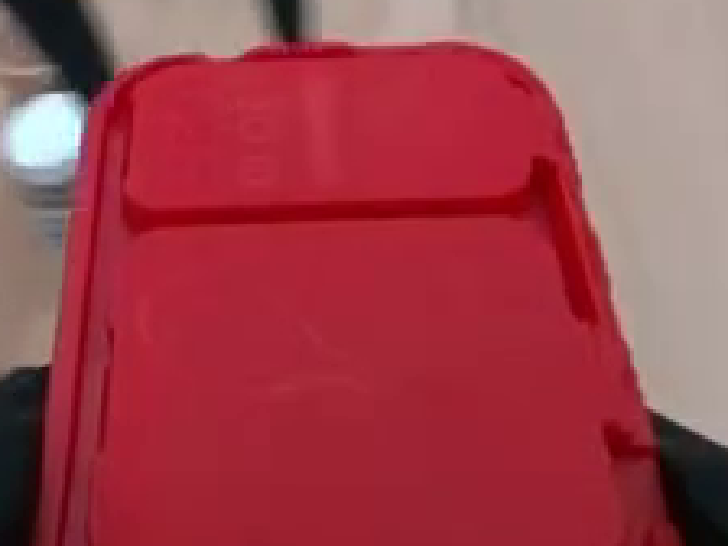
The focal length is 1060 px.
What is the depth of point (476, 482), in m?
0.073
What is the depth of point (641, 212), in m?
0.329
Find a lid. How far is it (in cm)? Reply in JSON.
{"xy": [333, 336], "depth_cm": 8.2}
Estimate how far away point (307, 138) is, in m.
0.095
